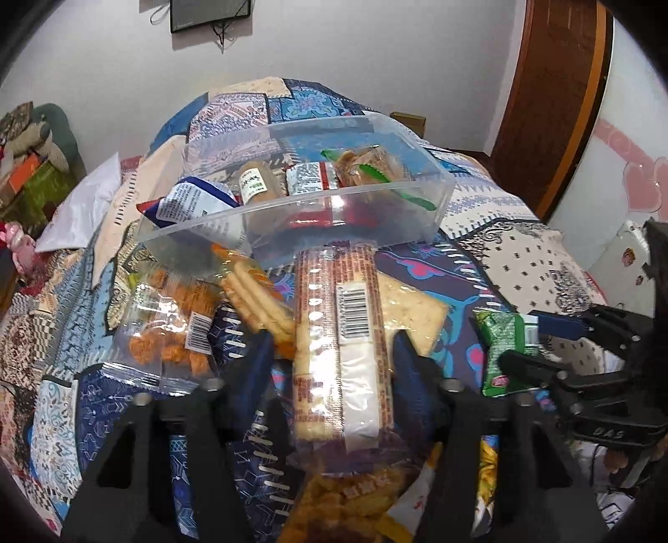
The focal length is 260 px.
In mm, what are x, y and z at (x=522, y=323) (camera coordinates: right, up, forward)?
(136, -38, 146)

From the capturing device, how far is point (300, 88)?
529 millimetres

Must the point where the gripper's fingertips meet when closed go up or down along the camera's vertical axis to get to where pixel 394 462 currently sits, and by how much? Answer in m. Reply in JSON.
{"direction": "down", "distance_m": 0.054}

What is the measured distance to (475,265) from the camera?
215 mm

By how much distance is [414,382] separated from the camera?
0.085m

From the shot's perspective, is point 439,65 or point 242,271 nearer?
point 242,271

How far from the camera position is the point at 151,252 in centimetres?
16.0

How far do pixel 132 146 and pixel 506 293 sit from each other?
1697mm

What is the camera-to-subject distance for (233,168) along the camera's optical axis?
1.048 feet

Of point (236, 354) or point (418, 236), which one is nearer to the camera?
point (236, 354)

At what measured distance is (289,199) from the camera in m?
0.165

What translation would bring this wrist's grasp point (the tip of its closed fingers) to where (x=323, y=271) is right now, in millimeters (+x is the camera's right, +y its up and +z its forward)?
(-6, 34, 3)

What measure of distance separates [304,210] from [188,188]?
0.102 m

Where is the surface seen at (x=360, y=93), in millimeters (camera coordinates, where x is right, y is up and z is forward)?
(153, 1042, 1254)

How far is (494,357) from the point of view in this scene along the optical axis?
0.472 feet

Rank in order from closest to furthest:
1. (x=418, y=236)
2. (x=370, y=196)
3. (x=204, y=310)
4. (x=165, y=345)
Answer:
1. (x=165, y=345)
2. (x=204, y=310)
3. (x=370, y=196)
4. (x=418, y=236)

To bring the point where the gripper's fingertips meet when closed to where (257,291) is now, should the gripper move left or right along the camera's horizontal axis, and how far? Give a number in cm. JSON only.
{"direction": "left", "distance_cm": 4.6}

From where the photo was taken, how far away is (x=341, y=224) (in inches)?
7.69

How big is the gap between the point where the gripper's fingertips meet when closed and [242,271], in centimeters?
7.3

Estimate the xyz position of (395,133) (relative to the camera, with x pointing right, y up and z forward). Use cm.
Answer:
(6.5, 14.9, 24.5)

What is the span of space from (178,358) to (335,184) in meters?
0.206

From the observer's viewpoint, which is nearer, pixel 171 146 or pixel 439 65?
pixel 171 146

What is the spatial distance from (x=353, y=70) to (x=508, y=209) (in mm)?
1337

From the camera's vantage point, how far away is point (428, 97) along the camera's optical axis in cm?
135.0

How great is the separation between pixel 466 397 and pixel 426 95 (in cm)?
183.3

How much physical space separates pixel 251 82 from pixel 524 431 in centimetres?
76.7

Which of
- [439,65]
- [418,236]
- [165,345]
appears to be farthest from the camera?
[439,65]
